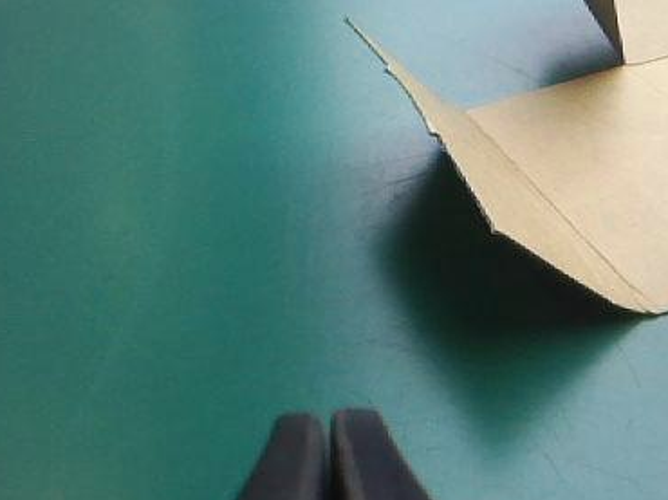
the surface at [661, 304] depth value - 37.9 cm
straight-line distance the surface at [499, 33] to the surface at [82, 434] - 37.6 cm
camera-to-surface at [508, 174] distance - 43.7 cm
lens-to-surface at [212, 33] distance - 62.8 cm
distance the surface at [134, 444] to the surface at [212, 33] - 36.2 cm
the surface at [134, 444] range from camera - 34.8 cm
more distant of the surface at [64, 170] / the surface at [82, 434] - the surface at [64, 170]
